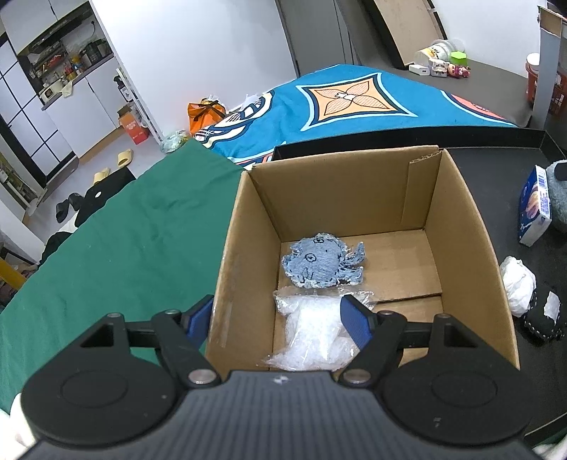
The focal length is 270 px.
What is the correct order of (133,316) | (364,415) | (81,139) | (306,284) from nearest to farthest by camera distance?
(364,415)
(306,284)
(133,316)
(81,139)

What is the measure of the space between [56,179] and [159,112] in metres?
1.99

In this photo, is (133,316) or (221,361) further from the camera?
(133,316)

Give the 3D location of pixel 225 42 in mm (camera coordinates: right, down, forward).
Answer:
(-288, -1038, 1109)

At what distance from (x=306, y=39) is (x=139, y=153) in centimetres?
130.1

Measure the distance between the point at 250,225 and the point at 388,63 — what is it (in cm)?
67.9

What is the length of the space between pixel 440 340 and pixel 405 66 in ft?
2.38

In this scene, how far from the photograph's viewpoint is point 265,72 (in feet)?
4.42

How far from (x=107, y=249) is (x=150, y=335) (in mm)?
357

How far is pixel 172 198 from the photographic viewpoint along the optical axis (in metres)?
0.38

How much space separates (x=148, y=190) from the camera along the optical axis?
42.1 centimetres

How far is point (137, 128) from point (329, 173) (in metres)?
1.94

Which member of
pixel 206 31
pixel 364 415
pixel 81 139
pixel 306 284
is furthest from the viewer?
pixel 81 139

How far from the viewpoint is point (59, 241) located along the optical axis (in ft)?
2.86

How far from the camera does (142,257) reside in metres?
0.33

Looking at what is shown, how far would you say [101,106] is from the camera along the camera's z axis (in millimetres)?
1758

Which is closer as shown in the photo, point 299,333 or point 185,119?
point 299,333

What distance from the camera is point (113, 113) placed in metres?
1.87

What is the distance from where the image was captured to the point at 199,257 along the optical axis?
0.980 ft

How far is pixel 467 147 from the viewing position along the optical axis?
26.9 centimetres

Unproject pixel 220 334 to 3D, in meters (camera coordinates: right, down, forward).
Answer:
(-0.031, 0.052, 0.130)

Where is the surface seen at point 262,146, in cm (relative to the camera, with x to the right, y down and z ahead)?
(-2.6, -14.0, 39.5)

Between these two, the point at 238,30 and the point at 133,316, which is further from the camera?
the point at 238,30
